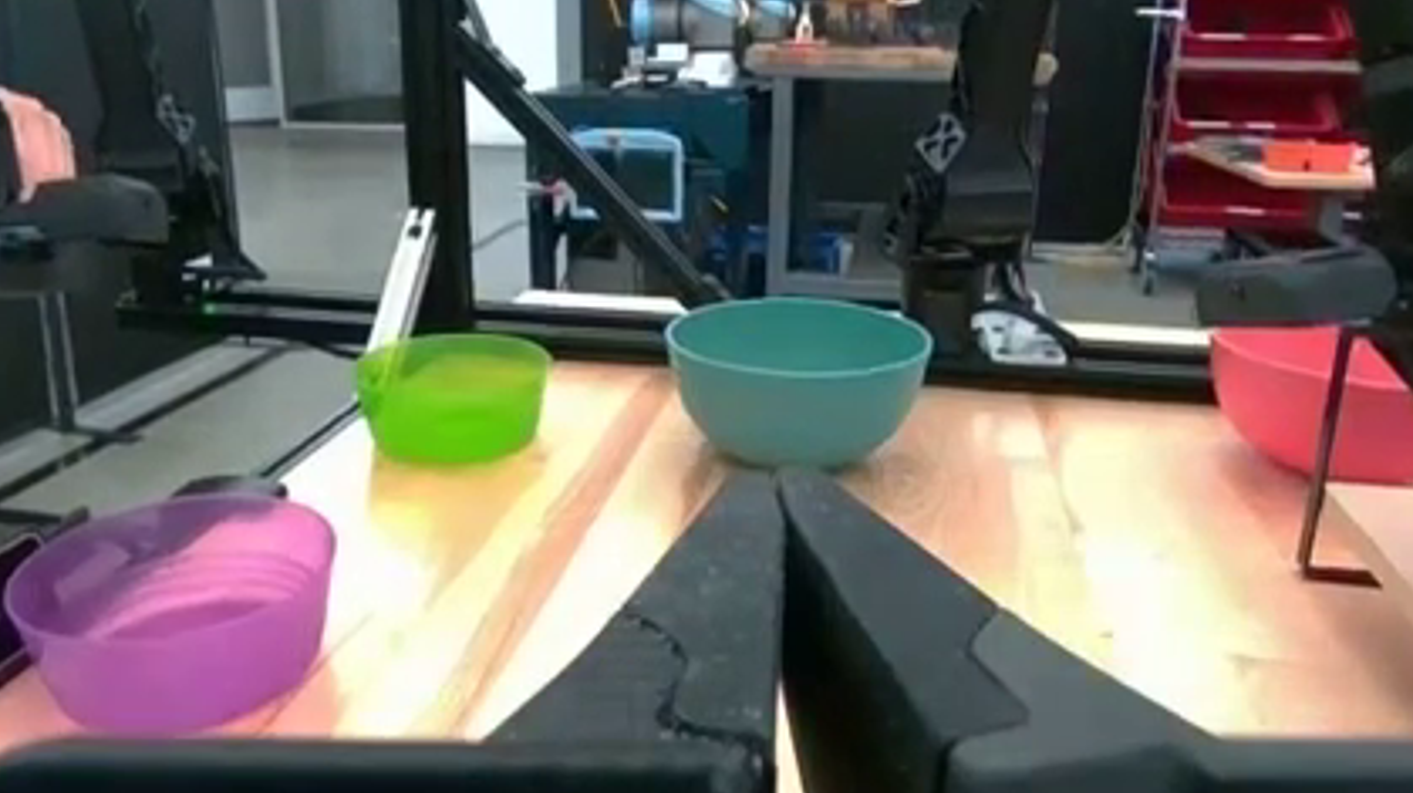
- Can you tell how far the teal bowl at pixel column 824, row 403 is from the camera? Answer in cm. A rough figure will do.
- 56 cm
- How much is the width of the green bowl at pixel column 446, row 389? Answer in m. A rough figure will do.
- 0.10 m
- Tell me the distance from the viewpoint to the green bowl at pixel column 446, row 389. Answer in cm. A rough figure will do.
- 66 cm
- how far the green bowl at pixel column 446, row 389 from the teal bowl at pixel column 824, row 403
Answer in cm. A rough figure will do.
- 24 cm
